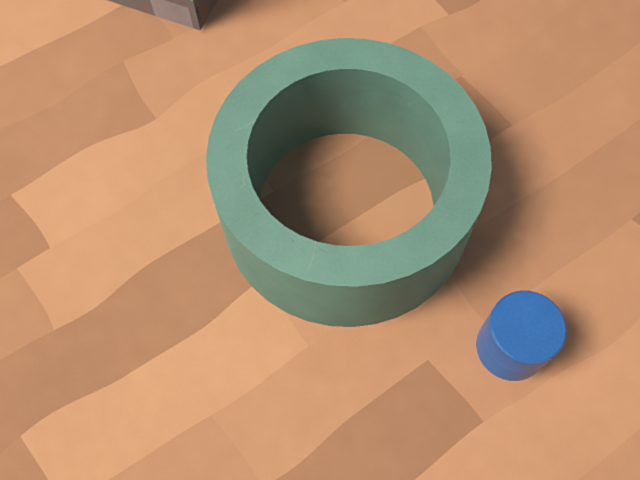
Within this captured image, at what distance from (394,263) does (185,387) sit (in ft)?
0.32

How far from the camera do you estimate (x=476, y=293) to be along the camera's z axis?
0.30 meters

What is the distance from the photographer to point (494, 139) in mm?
330

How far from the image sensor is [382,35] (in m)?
0.35

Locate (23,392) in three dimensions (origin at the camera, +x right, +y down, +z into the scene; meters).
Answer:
(-0.116, 0.060, 0.287)

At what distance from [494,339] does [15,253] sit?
200mm

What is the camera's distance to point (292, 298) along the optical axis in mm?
278

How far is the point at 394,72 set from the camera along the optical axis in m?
0.29

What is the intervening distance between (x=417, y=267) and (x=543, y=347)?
5.5 cm

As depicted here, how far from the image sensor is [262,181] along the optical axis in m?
0.32

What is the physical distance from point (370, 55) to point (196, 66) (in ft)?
0.32

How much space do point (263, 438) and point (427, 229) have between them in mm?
101

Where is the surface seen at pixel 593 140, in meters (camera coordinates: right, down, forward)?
(0.123, -0.045, 0.329)

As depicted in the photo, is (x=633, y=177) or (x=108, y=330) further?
(x=633, y=177)

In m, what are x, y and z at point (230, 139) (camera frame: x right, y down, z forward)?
(-0.034, -0.038, 0.276)

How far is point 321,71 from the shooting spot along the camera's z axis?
288mm

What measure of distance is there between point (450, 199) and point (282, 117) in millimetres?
81

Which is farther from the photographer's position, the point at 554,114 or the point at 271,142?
the point at 554,114

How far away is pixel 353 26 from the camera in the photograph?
357mm

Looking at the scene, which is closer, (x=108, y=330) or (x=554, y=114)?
(x=108, y=330)

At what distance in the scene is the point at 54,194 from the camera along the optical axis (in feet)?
1.06
